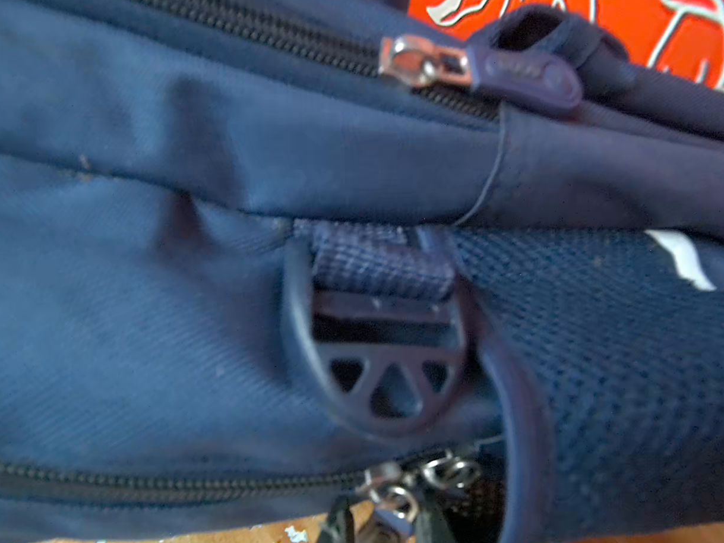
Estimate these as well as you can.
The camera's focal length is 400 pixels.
Compute the depth of pixel column 626, row 266 in camera coordinates. Give it in cm.
=> 9.1
Which object lies further away from the lens, pixel column 322, row 9 or pixel column 648, row 116?
=> pixel column 648, row 116
What depth does the camera see pixel column 442, row 298 at in cm?
=> 7.7
Report the point-to-point distance between pixel column 469, row 311 and pixel column 648, row 116. Give it in cm.
=> 7.9
Tell me the distance from the viewpoint to pixel column 469, row 311. Give it in cm.
=> 7.8
